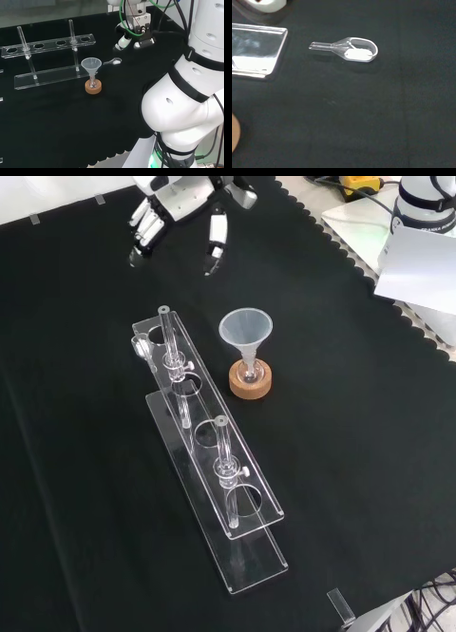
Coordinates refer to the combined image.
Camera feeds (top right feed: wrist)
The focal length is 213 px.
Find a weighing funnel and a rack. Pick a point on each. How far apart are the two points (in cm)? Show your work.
Weighing funnel: at (354, 52), depth ~ 33.7 cm
Rack: at (256, 53), depth ~ 34.5 cm
Offset across the image ~ 15.6 cm
Depth offset = 34.5 - 33.7 = 0.8 cm
Total distance = sqrt(offset across the image**2 + depth offset**2) = sqrt(15.6**2 + 0.8**2) = 15.6 cm
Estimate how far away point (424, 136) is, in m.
0.27
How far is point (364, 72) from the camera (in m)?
0.33
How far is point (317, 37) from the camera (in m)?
0.37
